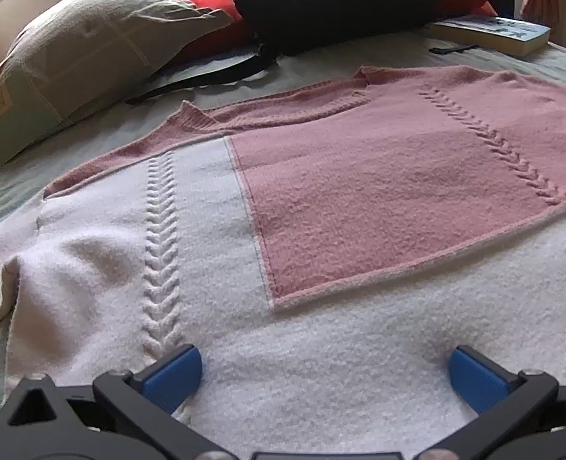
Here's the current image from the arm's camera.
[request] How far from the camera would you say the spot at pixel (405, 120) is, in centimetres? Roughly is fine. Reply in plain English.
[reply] The depth is 28cm.
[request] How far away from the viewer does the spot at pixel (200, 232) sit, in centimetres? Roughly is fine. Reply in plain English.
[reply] It's about 21cm away.
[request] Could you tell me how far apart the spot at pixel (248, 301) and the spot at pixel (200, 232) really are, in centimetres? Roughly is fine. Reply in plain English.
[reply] Looks like 6cm.
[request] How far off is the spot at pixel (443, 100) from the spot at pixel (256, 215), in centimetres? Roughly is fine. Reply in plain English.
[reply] 21cm or so.
